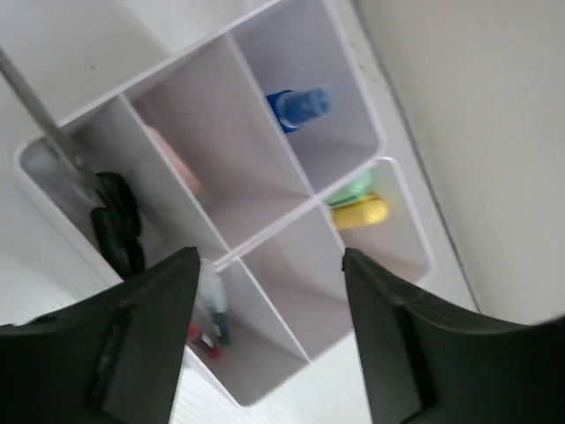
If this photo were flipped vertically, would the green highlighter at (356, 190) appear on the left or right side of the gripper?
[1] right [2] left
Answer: 1
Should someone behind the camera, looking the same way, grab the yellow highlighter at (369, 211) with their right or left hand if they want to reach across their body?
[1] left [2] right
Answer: 1
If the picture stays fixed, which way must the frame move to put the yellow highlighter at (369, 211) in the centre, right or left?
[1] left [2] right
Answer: 2
